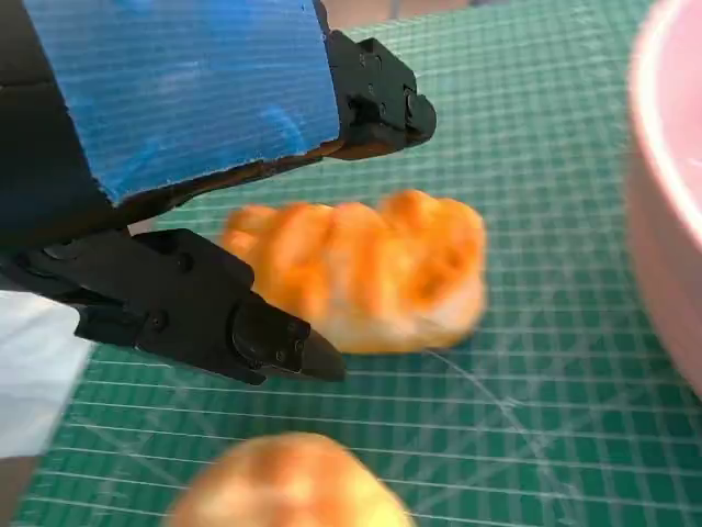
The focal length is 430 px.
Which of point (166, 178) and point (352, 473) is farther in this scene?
point (352, 473)

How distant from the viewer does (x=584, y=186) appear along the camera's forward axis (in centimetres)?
20.3

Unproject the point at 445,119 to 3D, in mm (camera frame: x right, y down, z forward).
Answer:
(57, -86, 252)

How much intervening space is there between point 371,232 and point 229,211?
11.7cm

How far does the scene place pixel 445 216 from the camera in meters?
0.164

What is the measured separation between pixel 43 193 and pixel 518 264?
6.89 inches

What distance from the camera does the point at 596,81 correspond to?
0.242 meters

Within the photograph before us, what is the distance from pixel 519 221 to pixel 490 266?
29 mm

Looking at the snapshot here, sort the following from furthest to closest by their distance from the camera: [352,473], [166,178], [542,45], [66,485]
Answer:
[542,45] → [66,485] → [352,473] → [166,178]

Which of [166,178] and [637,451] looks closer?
[166,178]

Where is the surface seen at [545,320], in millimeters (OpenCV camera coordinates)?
(78, 21, 170)

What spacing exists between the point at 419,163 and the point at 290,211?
94 mm

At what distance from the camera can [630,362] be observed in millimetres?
154

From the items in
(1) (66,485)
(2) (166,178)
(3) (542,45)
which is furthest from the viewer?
(3) (542,45)

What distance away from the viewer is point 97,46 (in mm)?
50

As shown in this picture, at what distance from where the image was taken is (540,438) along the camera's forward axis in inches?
5.78

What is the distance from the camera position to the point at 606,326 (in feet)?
0.536

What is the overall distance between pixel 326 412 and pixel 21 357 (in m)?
0.165

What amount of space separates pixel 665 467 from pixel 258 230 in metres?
0.163

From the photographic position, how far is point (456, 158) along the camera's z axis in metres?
0.231

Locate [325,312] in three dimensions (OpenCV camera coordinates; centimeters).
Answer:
(-0.9, 1.7, 15.5)

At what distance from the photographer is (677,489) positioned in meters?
0.131

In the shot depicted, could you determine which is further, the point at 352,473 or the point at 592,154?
the point at 592,154
